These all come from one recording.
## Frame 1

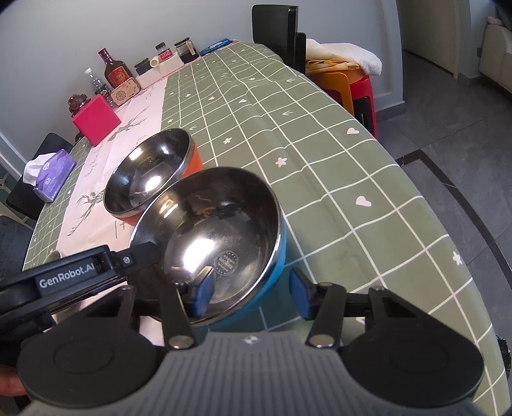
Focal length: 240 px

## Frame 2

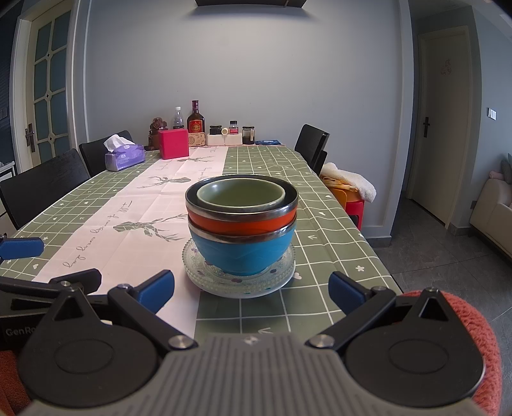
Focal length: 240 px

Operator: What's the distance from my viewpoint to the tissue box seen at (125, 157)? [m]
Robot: 0.837
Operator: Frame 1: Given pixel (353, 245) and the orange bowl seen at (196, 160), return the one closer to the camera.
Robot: pixel (353, 245)
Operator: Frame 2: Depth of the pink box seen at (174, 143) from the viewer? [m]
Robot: 0.952
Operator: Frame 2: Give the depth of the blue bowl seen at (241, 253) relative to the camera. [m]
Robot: 0.241
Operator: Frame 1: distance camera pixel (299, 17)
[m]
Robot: 0.775
